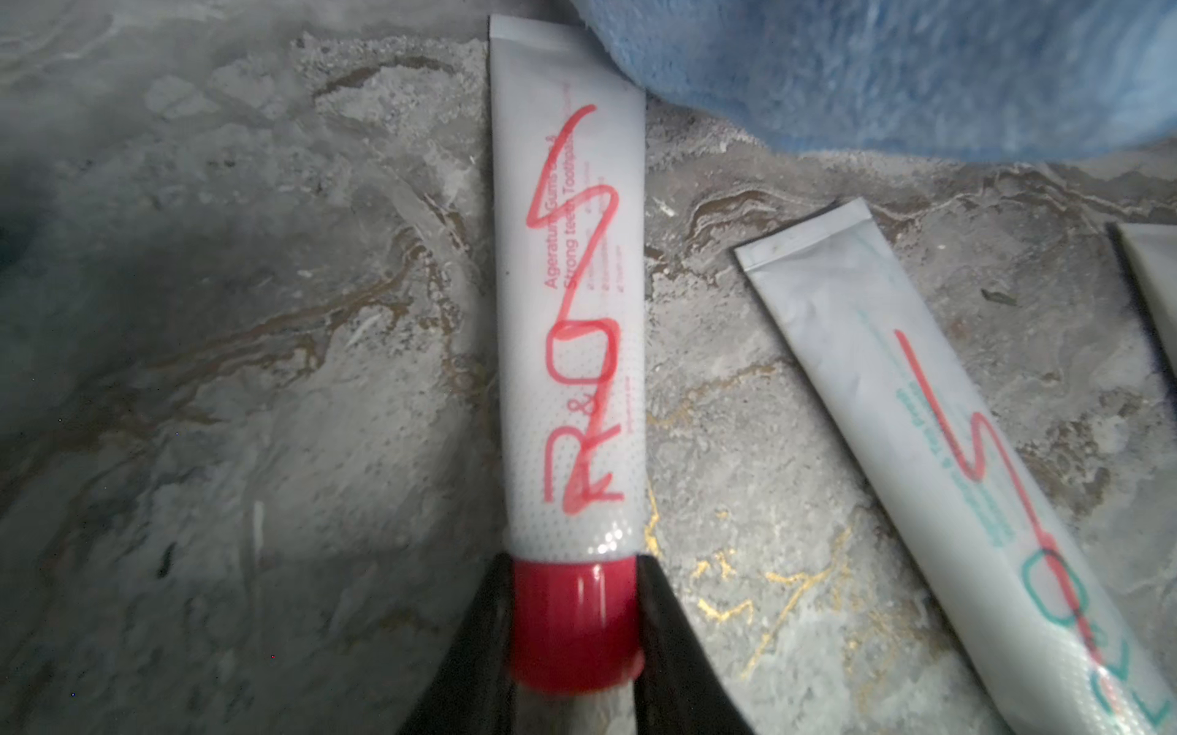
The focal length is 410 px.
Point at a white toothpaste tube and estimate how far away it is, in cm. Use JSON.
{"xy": [1068, 672], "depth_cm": 9.5}
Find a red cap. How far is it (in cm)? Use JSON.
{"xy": [574, 636], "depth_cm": 7.8}
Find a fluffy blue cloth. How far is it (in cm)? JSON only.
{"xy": [975, 80], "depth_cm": 5.8}
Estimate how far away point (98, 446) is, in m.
0.091
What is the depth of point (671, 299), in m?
0.121
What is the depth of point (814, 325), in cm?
11.8
